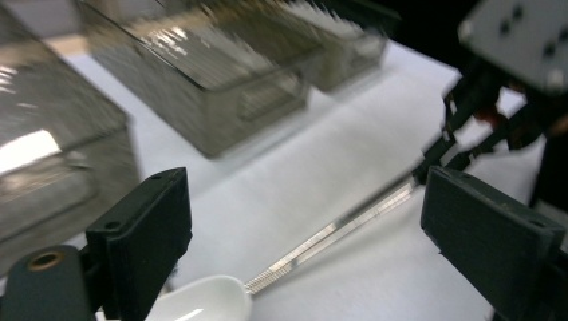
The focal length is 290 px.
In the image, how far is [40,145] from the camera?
252 mm

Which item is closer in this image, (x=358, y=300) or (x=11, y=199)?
(x=11, y=199)

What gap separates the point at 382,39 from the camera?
0.41 m

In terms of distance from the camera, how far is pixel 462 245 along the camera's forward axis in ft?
0.26

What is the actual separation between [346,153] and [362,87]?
0.489 ft

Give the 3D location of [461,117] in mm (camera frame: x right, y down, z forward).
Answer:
(124, -31, 202)

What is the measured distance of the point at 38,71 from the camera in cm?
30.5

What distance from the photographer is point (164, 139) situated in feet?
0.93

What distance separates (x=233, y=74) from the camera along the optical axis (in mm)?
382

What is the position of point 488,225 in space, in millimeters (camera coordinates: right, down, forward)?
(50, 16, 70)

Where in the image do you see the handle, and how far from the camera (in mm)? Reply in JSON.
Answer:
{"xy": [335, 232], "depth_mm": 234}

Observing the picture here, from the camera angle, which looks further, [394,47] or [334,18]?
[394,47]

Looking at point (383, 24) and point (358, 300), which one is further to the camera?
point (383, 24)

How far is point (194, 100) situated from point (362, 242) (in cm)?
17.7

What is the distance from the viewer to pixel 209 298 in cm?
18.4

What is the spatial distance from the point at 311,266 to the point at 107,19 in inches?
11.63

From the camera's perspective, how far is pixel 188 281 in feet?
0.64
